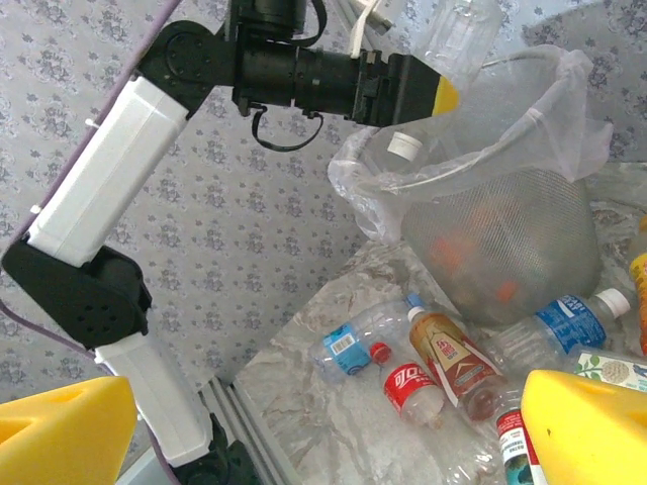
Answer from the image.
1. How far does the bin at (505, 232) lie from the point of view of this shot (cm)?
Its depth is about 41.9 centimetres.
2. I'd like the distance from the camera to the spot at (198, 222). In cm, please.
That's 77.6 centimetres.
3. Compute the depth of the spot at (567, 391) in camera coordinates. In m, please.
0.078 metres from the camera.
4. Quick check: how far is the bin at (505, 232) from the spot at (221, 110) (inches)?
My estimate is 22.5 inches.
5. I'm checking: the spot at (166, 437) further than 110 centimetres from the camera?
No.
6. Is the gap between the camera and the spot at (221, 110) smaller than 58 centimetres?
No.
